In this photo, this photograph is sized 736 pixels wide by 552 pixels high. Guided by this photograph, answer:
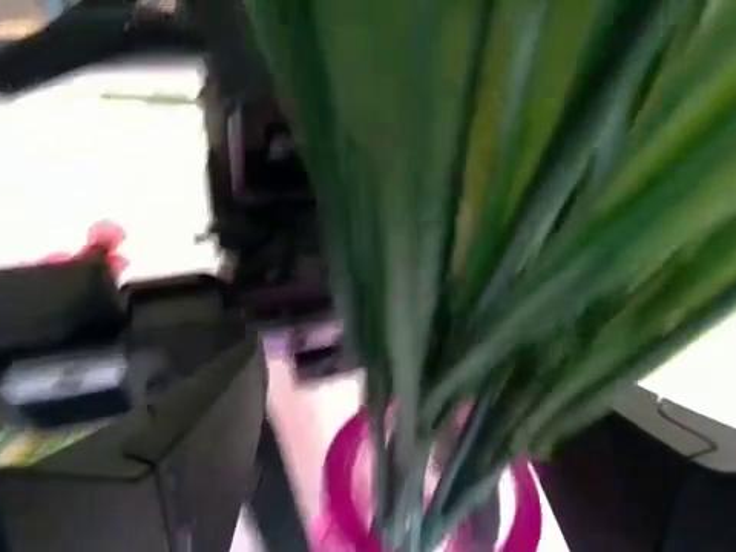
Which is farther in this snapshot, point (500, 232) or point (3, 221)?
point (3, 221)

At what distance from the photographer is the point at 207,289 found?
5.49 inches

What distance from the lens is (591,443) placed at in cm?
8.0

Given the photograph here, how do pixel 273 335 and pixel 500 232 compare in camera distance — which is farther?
pixel 273 335

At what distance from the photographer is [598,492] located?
80mm

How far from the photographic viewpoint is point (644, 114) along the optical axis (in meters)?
0.06

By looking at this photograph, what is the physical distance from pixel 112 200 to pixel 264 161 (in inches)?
9.38

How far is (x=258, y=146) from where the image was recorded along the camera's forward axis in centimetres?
13.4

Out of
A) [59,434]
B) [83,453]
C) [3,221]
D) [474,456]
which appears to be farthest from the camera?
[3,221]

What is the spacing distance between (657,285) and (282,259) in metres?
0.10

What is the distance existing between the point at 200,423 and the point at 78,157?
0.38 meters

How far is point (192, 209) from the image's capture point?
0.33 metres

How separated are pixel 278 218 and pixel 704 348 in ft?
0.83

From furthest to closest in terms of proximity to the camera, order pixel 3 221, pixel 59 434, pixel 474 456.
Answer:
pixel 3 221
pixel 59 434
pixel 474 456

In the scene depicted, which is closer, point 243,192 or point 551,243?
point 551,243

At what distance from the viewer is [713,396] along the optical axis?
0.25 metres

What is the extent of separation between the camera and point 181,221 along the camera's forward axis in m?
0.32

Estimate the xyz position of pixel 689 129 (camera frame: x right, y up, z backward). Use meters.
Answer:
(0.035, 0.016, -0.056)

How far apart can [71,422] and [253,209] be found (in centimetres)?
7.8

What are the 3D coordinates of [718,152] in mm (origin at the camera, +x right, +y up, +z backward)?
(38, 13, -56)

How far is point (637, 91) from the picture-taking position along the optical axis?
5.6 centimetres

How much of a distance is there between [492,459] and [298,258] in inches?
3.45

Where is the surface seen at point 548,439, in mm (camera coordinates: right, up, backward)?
(28, -26, -80)
